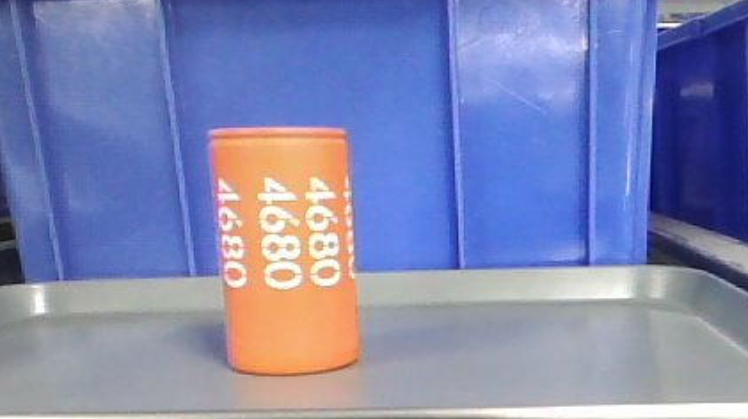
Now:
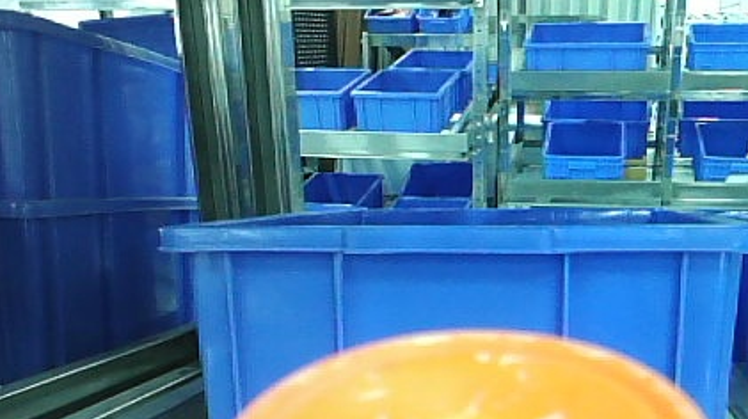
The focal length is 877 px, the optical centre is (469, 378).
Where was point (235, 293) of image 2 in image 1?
[28, 53]
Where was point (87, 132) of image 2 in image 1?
out of view
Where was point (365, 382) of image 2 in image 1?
moved
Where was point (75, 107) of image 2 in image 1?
out of view
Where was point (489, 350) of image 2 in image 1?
moved
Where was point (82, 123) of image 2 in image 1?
out of view
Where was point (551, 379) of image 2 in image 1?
moved
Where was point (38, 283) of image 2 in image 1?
out of view
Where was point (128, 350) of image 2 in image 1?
out of view
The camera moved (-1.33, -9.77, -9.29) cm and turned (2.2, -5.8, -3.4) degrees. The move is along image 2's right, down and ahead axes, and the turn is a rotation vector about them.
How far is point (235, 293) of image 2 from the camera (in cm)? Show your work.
Same point in image 1: (28, 53)
Lens distortion: small
Without the rotation = (28, 53) rotated by (-2.2, 5.8, 3.4) degrees = (157, 82)
Shift in y = 82 - 293 = -211 px
Pixels from centre = 82 - 378 = -296 px
Depth = (focal length * move down - pixels from centre * move ahead) / shift = (877 * (-9.77) - (-296) * (-9.29)) / (-211) = (-8568.29 - 2749.84) / (-211) = -11318.13 / (-211) = 53.6 cm
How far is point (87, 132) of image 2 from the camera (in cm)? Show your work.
Same point in image 1: out of view, so can't triangulate
Depth by eye ≈ 89.3 cm
